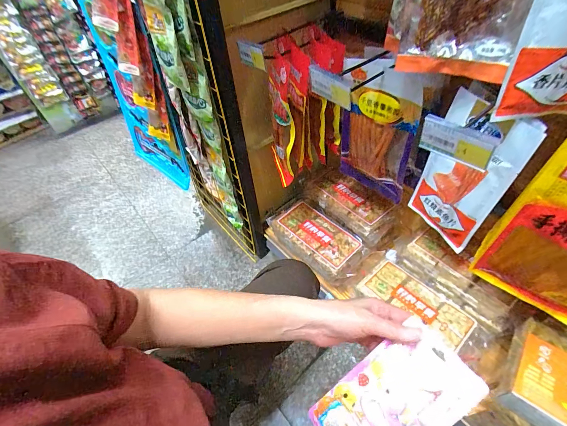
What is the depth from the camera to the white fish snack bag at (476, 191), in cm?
52.3
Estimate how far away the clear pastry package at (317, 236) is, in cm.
86.3
